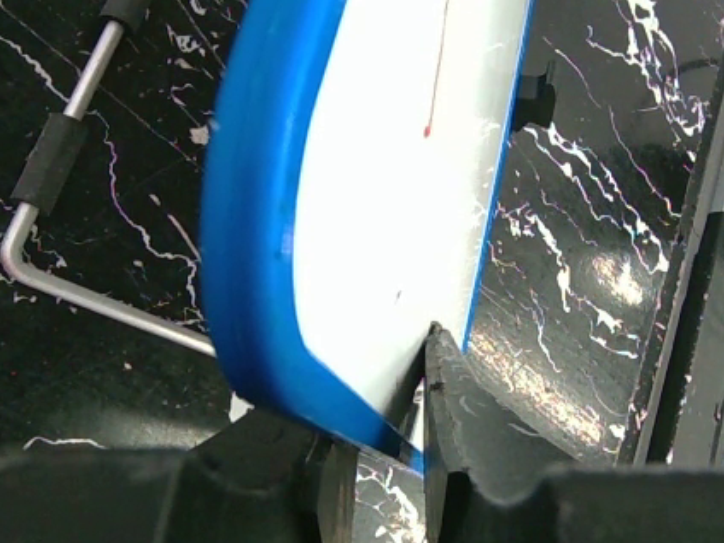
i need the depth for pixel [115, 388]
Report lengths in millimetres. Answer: Roughly 193 mm.
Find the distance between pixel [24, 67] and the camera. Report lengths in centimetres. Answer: Pixel [24, 67] sits about 18.7 cm away.
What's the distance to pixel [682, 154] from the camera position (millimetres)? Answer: Around 403 mm.
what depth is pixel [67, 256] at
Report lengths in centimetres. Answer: 18.9 cm.
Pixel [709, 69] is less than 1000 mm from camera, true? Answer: Yes
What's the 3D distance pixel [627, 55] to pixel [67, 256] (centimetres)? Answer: That's roughly 32.4 cm.
